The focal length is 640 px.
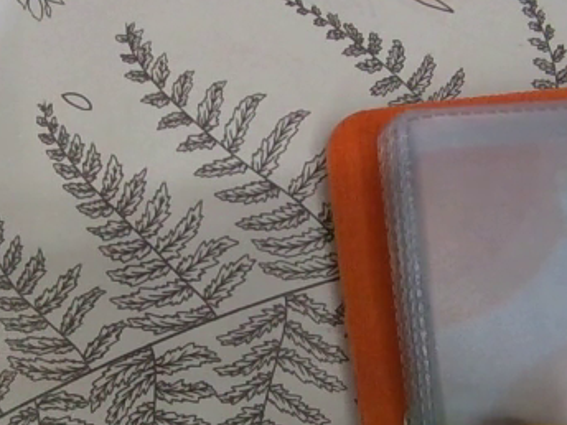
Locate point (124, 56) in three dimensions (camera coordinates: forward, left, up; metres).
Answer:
(0.107, 0.027, 0.026)

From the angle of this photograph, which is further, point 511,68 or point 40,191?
point 511,68

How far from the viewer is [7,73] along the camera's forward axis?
102 mm

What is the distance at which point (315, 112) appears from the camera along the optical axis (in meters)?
0.112

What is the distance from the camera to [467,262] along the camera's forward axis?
0.334 ft

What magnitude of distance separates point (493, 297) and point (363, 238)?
0.070 feet

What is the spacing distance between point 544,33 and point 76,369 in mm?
102

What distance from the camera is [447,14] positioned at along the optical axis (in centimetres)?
12.1

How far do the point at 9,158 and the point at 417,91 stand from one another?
7.1 centimetres

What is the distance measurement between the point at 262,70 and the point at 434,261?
0.043 meters

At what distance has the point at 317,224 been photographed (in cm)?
10.9

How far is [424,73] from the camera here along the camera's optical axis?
118mm

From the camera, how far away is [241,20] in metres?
0.113

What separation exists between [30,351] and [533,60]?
0.333 feet

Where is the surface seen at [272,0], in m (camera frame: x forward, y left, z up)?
(0.115, 0.002, 0.037)

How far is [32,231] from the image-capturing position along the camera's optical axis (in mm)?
99

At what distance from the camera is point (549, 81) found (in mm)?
123

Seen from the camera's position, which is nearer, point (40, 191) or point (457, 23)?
point (40, 191)

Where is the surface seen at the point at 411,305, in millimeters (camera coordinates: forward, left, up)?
(101, -19, -14)

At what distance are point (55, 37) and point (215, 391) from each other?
6.4 centimetres

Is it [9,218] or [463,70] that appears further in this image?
[463,70]
